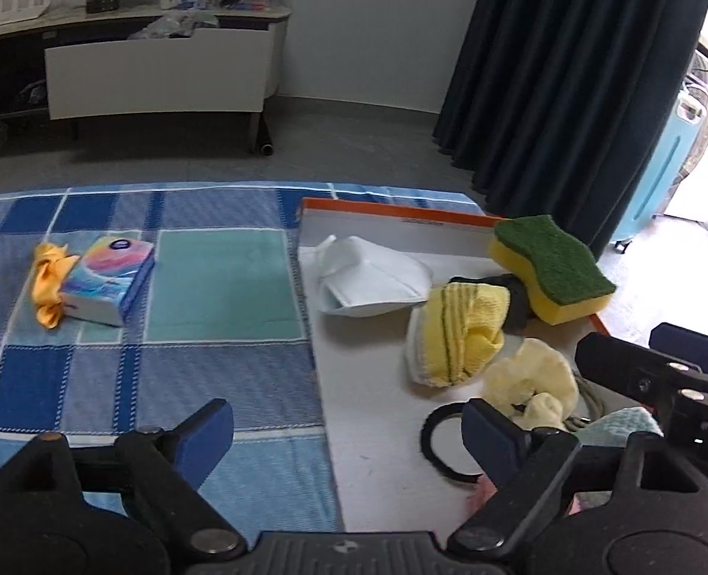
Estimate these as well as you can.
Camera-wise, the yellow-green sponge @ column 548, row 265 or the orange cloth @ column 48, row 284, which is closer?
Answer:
the orange cloth
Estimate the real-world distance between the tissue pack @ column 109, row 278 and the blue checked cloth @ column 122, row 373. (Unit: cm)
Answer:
about 6.9 centimeters
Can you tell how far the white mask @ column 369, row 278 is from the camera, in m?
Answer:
about 0.291 meters
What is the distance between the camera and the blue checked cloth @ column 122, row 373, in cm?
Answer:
about 25.7 centimeters
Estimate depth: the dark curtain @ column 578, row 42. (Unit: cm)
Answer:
about 93.2 centimeters
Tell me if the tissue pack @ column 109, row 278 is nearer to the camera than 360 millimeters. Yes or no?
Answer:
yes
